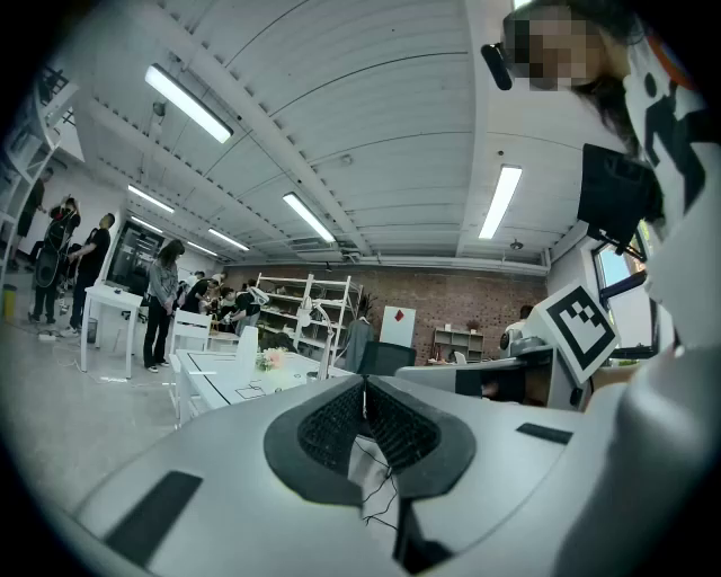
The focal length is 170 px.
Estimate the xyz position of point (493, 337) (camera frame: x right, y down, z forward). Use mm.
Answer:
(2382, 829, 2568)

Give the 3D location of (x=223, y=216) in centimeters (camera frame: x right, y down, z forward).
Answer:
(-340.2, -184.3, 331.2)

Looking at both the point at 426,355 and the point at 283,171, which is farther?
the point at 426,355

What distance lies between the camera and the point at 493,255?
293.4cm

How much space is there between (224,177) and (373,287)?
3567mm

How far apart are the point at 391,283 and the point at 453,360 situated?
193.7 centimetres

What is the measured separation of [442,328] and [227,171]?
15.115 feet

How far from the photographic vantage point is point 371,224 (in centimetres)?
303.4

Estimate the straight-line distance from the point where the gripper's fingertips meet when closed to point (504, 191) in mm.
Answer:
2032

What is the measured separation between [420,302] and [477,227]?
5.609ft

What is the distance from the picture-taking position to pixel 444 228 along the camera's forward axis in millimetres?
2622

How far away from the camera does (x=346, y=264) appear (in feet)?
13.36

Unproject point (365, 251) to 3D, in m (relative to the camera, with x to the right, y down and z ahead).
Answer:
(0.083, -0.898, 3.771)

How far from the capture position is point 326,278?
14.015ft

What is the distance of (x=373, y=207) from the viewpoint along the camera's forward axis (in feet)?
8.36

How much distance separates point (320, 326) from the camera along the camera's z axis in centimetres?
389.3

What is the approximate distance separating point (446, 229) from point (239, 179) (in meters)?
3.59

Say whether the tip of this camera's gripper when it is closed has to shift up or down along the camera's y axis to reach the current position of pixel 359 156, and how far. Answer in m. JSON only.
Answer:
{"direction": "up", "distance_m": 1.616}

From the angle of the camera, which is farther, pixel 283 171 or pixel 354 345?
pixel 354 345

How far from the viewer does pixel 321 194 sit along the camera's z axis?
2.20 m

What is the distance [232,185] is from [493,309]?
5.24 meters

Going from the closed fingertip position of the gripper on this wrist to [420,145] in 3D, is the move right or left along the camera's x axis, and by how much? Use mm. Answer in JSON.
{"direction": "right", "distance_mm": 592}

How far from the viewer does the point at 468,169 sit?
1.47 m

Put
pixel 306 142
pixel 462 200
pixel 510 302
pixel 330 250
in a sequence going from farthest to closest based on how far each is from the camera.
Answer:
pixel 330 250, pixel 510 302, pixel 462 200, pixel 306 142

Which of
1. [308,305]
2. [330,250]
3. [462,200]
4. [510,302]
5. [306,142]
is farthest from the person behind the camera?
[330,250]

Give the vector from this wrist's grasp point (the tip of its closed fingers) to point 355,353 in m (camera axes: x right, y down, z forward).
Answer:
(-0.125, 1.063, 2.860)

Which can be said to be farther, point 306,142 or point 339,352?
point 339,352
